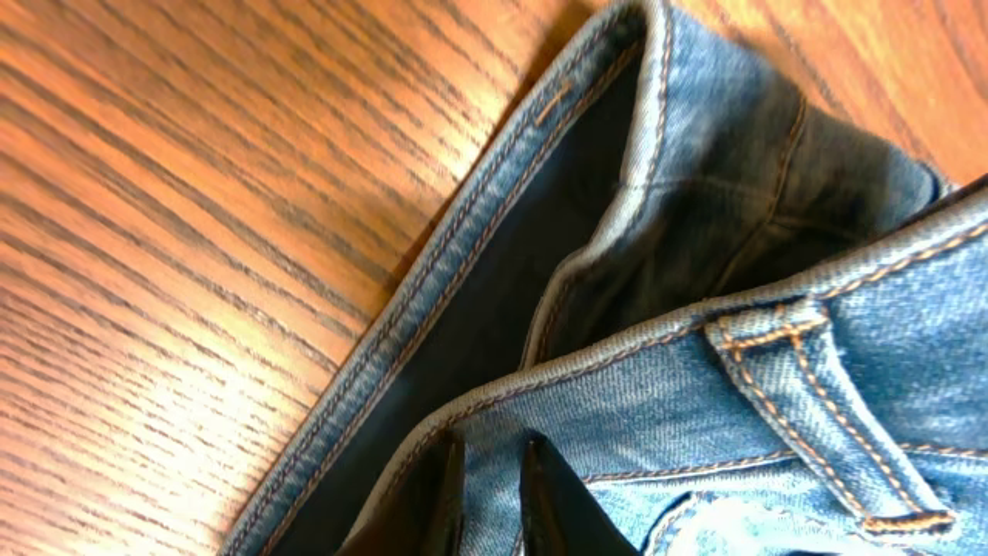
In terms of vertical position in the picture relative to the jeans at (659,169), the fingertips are further down.
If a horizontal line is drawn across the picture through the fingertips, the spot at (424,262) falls above it.
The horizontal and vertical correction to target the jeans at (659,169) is 1.1 inches to the right and 2.1 inches up.
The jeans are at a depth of 3.1 inches.
